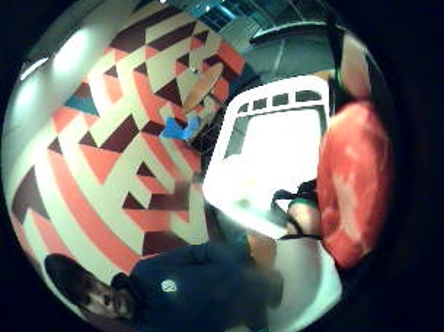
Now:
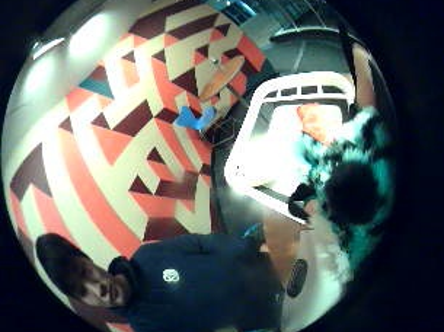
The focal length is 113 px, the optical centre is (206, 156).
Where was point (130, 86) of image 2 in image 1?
[114, 102]
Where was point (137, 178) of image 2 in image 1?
[129, 194]
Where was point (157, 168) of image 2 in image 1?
[148, 182]
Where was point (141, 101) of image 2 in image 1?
[127, 116]
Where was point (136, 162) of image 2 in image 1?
[126, 178]
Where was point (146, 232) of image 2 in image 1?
[143, 247]
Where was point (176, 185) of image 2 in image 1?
[169, 197]
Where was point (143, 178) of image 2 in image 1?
[135, 194]
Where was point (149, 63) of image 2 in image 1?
[131, 77]
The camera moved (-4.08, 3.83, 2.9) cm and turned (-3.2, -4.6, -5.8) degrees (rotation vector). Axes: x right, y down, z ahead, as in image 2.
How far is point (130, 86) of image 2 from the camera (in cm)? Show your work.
Match in image 1: (114, 102)
Lens distortion: too large to triangulate
Estimated depth ~ 145.1 cm
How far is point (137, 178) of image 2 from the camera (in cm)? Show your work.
Match in image 1: (129, 194)
Lens distortion: too large to triangulate
Estimated depth ~ 120.5 cm
